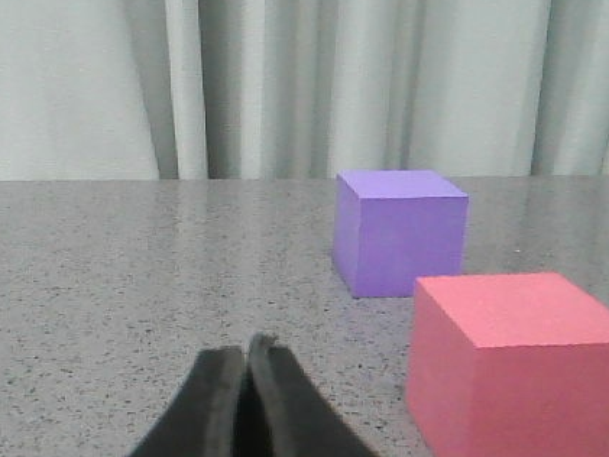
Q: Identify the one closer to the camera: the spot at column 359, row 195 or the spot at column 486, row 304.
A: The spot at column 486, row 304
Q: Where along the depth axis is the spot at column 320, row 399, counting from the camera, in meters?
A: Approximately 0.100 m
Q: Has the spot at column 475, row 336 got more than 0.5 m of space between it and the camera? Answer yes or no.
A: No
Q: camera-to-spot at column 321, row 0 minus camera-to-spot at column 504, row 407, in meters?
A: Approximately 0.399 m
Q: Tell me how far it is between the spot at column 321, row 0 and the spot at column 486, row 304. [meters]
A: Approximately 0.445 m
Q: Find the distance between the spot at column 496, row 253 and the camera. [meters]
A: Approximately 0.487 m
